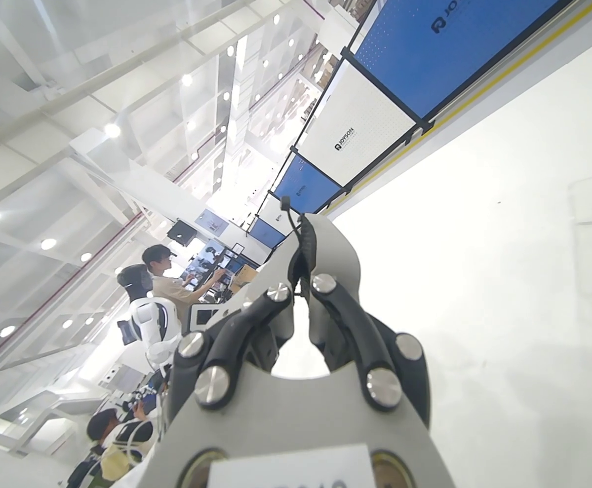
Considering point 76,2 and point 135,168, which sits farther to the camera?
point 135,168

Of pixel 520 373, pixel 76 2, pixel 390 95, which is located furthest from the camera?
pixel 76 2

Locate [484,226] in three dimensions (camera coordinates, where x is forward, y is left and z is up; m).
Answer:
(0.240, -0.214, 0.020)

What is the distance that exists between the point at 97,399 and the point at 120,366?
4.106 ft

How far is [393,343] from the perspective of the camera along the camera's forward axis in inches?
2.79

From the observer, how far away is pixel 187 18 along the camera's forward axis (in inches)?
170.40

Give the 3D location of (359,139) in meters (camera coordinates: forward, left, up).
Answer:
(2.555, -0.779, 1.249)

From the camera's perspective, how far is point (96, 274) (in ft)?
17.058

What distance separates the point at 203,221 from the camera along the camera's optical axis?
15.602 feet

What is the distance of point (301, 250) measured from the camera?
0.377 feet

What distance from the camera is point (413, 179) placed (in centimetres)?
45.2

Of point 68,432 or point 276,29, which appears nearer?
point 68,432

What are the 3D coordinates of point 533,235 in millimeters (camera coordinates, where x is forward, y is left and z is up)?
(191, -216, 9)

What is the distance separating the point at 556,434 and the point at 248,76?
6.844 m

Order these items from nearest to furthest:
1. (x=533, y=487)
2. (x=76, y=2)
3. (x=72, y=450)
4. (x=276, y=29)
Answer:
(x=533, y=487)
(x=76, y=2)
(x=72, y=450)
(x=276, y=29)

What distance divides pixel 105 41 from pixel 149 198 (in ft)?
8.446

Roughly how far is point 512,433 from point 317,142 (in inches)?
122.48

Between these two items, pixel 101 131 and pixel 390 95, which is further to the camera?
pixel 101 131

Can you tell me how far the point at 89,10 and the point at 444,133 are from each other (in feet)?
16.999

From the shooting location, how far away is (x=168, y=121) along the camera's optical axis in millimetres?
4871

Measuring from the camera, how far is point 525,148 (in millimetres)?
247

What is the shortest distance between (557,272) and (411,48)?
2.337 metres

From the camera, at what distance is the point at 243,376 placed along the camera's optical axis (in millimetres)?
65
